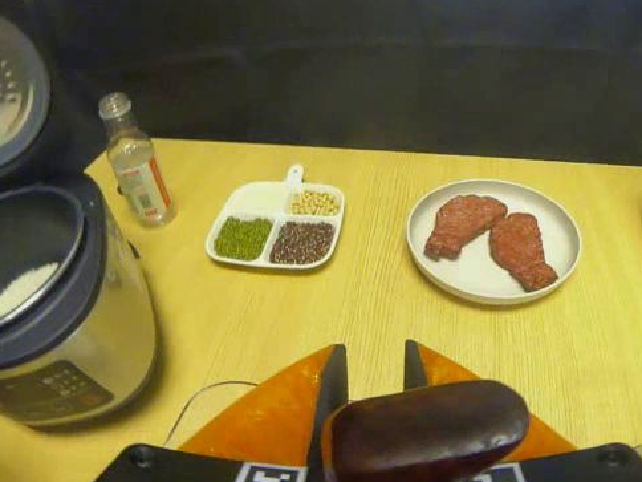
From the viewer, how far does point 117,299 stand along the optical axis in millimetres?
311

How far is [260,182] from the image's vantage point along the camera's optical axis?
0.624m

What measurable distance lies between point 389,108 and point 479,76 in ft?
0.520

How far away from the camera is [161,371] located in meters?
0.389

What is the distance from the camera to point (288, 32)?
58.5 centimetres

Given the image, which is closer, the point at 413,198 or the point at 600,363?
the point at 600,363

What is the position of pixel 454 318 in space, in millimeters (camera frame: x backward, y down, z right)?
(-408, 91, 130)

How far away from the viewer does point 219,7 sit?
566 mm

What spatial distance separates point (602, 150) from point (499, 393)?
75.2cm

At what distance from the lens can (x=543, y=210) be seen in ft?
1.608

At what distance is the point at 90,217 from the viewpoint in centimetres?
32.9

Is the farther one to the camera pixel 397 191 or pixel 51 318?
pixel 397 191

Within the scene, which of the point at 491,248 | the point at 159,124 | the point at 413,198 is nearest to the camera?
the point at 491,248

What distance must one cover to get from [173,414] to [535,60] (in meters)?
0.711

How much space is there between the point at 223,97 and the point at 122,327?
0.512 metres

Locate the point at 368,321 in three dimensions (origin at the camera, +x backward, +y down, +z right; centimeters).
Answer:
(-41.9, 9.3, 4.5)

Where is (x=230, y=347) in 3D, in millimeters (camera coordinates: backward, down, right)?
(-408, 121, -91)

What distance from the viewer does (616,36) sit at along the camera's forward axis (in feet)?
1.590

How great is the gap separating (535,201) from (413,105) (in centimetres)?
27.2

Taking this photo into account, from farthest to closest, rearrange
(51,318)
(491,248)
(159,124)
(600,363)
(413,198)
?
1. (159,124)
2. (413,198)
3. (491,248)
4. (600,363)
5. (51,318)

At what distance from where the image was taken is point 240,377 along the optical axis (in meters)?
0.380

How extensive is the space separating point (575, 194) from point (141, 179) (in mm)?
586

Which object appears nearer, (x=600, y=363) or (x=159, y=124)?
(x=600, y=363)
